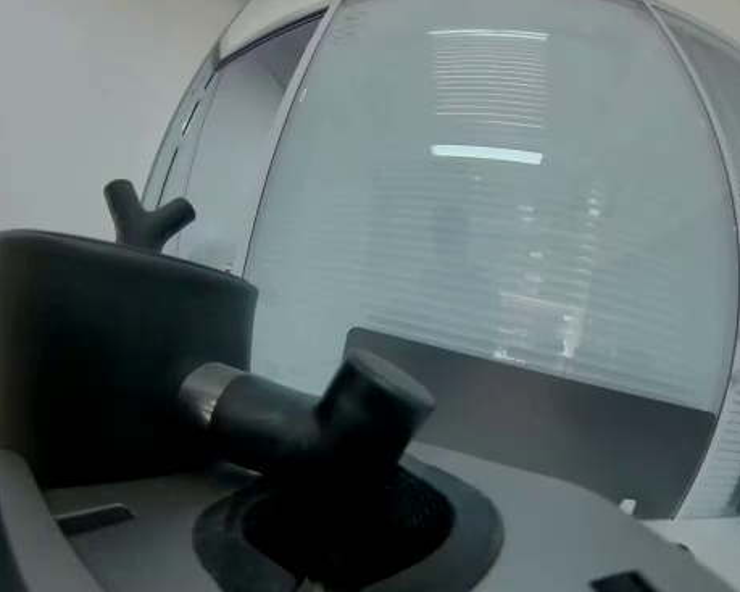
<question>How far back from the lens is the surface at (434, 389), in millimeters?</question>
<answer>about 406 mm</answer>
<question>How far does the surface at (434, 389) sit from the surface at (479, 389), in millimeters?</question>
<answer>about 78 mm</answer>
<question>What's the distance from my viewpoint to the surface at (532, 410), in millimeters?</question>
<answer>about 340 mm</answer>
<question>Report the depth value at the surface at (376, 296). Use millimeters.</question>
<answer>about 507 mm</answer>
<question>How far apart, point to point, are the surface at (210, 175) and the surface at (511, 192), in millimeters?</question>
<answer>about 1788 mm</answer>
<question>distance from camera to the surface at (511, 192), in millimeters?</question>
<answer>about 426 mm</answer>
<question>Which of the surface at (474, 262) or the surface at (479, 389) is the shorter distance from the camera?</question>
<answer>the surface at (479, 389)</answer>
<question>What's the camera depth reading for the surface at (210, 175), in millimeters?</question>
<answer>about 1402 mm</answer>
